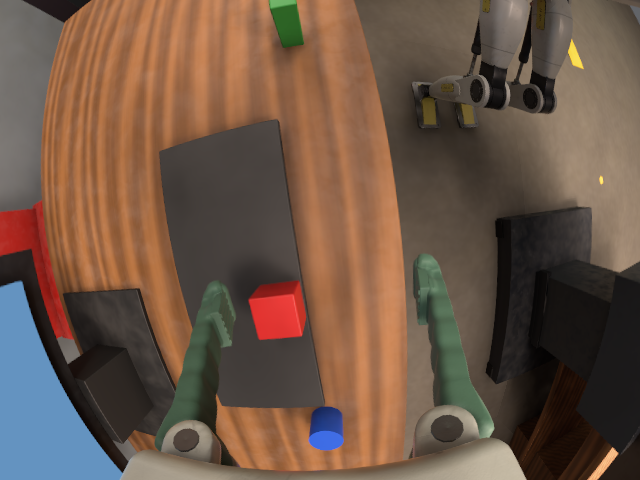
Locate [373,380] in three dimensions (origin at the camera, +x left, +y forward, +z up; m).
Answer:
(-0.081, 0.352, -0.213)

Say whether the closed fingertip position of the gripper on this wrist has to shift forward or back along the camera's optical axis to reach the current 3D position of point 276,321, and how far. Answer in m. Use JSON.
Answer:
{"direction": "forward", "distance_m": 0.091}

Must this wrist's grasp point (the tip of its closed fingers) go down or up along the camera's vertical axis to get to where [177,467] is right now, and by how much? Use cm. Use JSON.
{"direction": "down", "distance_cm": 2.2}

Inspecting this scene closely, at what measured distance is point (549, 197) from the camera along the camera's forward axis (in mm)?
1019

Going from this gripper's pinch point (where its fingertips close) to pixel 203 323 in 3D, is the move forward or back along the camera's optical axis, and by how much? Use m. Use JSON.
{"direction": "back", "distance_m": 0.044}

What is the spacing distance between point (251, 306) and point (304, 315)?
6.9cm

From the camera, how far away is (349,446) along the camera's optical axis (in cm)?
37.7

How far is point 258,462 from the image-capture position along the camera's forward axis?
396mm

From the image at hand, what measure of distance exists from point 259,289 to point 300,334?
0.232ft

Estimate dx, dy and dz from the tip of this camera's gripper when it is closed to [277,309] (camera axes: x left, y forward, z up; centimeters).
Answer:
(4.4, 8.9, -3.9)

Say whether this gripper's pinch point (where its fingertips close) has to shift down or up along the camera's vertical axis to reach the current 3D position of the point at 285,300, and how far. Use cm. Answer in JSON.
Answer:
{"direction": "down", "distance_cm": 2.8}

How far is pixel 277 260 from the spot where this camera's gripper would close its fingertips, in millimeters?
143

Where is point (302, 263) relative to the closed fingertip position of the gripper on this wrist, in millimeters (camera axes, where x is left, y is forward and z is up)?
(22, 156, 4)

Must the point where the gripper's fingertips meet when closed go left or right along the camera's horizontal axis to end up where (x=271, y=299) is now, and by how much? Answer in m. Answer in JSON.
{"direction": "left", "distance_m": 0.050}

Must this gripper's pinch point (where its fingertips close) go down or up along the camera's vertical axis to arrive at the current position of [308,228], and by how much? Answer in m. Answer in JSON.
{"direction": "up", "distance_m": 0.048}

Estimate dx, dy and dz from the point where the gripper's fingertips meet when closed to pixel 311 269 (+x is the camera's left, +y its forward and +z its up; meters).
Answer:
(0.011, 0.157, -0.004)

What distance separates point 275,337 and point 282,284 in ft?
0.206

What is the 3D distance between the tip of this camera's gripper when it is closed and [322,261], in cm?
15.5

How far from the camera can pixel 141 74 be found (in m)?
0.298

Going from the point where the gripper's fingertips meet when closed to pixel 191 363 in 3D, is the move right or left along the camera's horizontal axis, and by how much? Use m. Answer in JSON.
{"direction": "left", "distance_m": 0.057}
